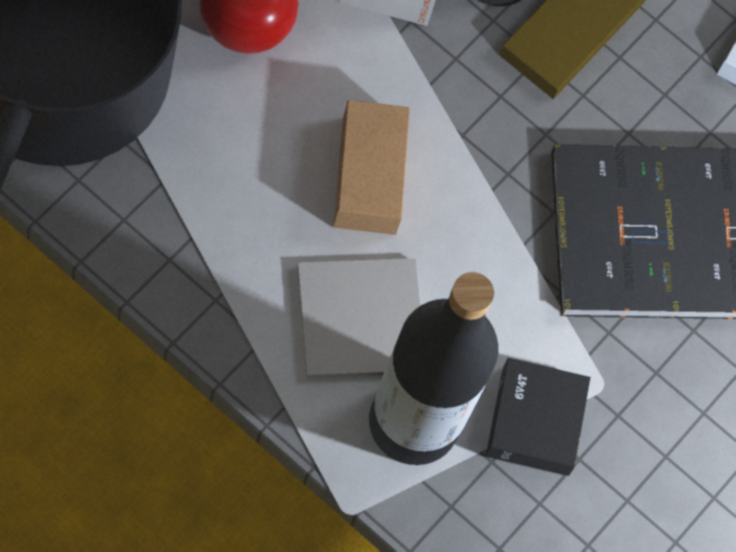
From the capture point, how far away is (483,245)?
2.12m

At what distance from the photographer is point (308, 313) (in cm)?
206.8

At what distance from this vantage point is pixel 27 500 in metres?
2.80

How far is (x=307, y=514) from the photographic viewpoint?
283.4cm

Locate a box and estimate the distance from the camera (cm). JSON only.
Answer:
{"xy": [538, 417], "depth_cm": 204.2}

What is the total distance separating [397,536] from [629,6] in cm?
52.4

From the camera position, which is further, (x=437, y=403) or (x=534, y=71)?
(x=534, y=71)

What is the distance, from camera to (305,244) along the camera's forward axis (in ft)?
6.89

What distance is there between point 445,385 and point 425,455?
0.17m

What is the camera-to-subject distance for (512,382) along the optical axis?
6.725 feet

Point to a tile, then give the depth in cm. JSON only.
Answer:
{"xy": [354, 314], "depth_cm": 207.3}

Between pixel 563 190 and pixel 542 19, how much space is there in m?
0.16

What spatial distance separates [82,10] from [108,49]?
0.04 meters

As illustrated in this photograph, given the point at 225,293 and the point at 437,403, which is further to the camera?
the point at 225,293

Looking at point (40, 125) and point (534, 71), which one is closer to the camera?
point (40, 125)

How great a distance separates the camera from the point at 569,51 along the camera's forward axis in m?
2.17

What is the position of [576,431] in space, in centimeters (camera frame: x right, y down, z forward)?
(17.0, 12.7, 204.1)

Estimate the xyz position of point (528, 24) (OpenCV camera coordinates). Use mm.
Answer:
(140, -219, 2179)

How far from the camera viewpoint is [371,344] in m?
2.06
